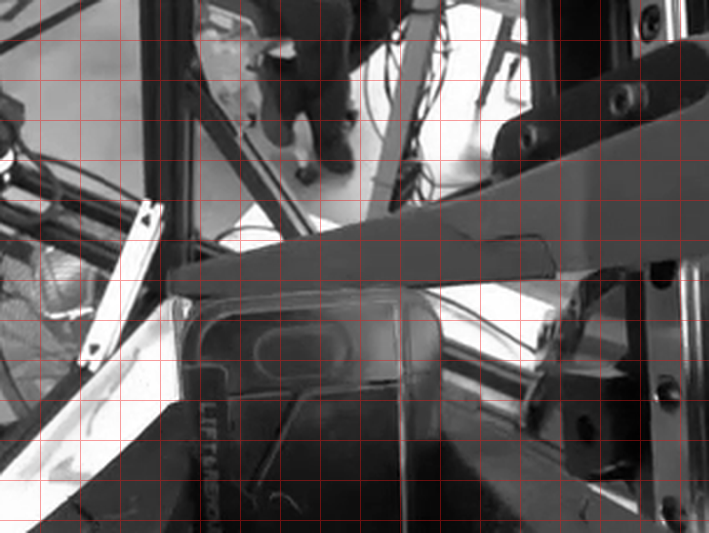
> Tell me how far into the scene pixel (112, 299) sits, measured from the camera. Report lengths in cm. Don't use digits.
Sixty-three centimetres
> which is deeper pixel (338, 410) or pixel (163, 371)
Pixel (163, 371)
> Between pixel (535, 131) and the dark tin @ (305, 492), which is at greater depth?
Pixel (535, 131)
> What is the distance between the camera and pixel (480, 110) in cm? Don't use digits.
Two hundred fifty-three centimetres
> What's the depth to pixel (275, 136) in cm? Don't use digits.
Two hundred twenty-four centimetres
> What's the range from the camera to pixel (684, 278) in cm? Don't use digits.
Thirteen centimetres
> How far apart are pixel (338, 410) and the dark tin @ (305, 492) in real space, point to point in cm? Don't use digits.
One centimetre
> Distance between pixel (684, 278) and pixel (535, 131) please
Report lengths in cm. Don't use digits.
Four centimetres
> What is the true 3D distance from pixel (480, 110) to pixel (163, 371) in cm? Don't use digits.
Two hundred ten centimetres
